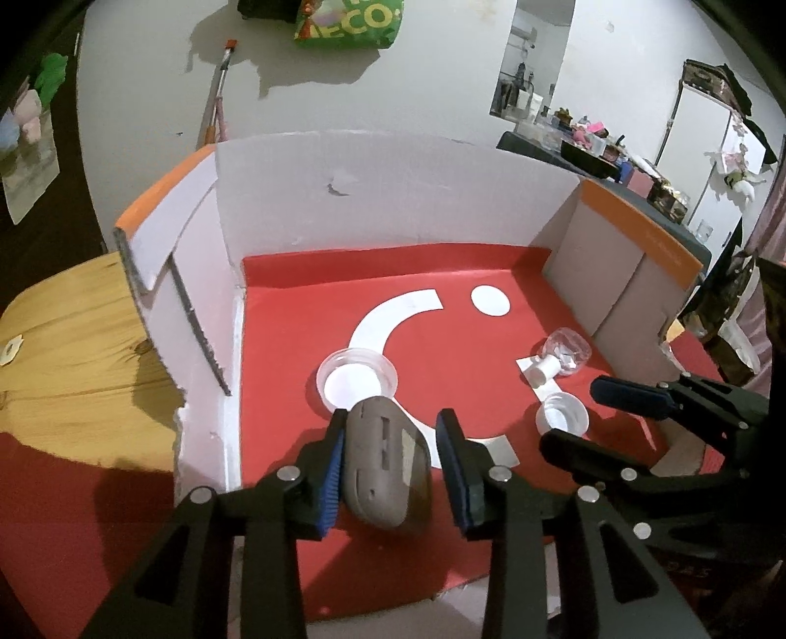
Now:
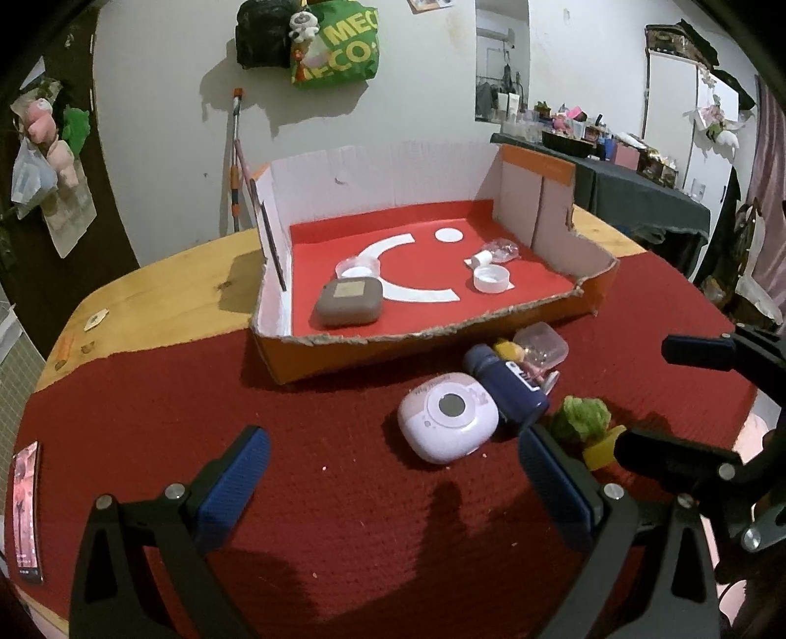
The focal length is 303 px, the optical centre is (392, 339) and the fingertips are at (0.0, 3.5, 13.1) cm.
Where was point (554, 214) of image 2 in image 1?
[643, 310]
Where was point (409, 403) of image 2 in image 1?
out of view
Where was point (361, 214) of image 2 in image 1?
[363, 249]
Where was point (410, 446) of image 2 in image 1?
out of view
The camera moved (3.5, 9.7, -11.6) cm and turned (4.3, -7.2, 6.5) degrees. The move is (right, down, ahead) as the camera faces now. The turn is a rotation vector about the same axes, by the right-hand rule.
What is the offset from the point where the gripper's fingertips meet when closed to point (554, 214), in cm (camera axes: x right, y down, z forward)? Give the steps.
Same point in image 1: (643, 310)
Lens distortion: too large to triangulate
Depth by eye ~ 25.4 cm
Right of the camera ~ 16.3 cm
Down from the camera ~ -12.7 cm
Offset = (right, down, depth) - fingertips = (16.3, -12.7, 25.4) - (0.0, 3.5, 13.1) = (16.3, -16.2, 12.3) cm
Would the fingertips close on that exact spot? no
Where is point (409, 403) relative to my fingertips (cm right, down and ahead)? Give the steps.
Same point in image 1: out of view, so can't triangulate
Depth by eye ~ 15.4 cm
Right of the camera = (x - centre x) * depth / focal length = (409 - 392) * 15.4 / 303 = 0.9 cm
Down from the camera = (y - centre y) * depth / focal length = (403 - 339) * 15.4 / 303 = 3.3 cm
Offset = (right, down, depth) - fingertips = (0.9, 3.3, 15.4) - (0.0, 3.5, 13.1) = (0.9, -0.2, 2.3) cm
Would the fingertips close on that exact spot? no
